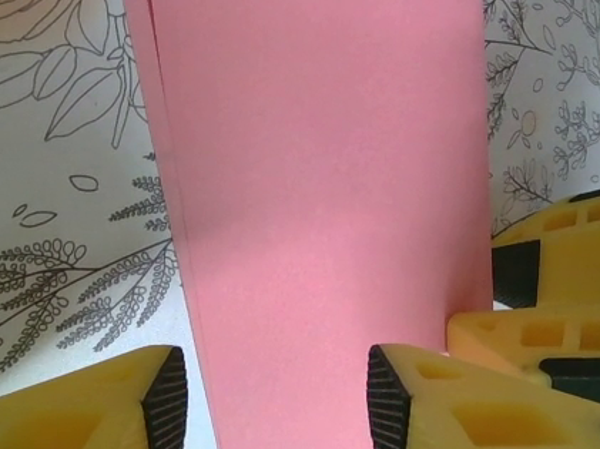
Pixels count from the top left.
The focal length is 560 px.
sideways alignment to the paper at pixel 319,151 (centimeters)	right: 1.0
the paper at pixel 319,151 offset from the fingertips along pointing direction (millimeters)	50
